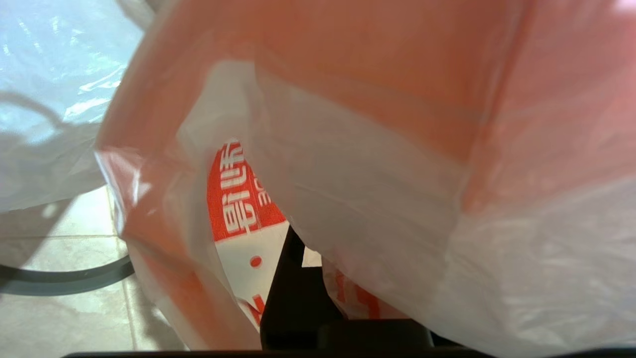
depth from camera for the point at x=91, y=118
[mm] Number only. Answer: 228
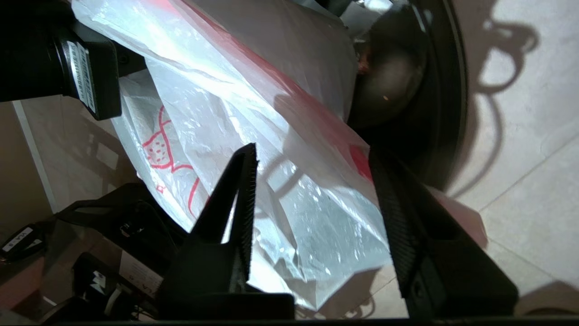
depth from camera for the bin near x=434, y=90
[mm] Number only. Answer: 427
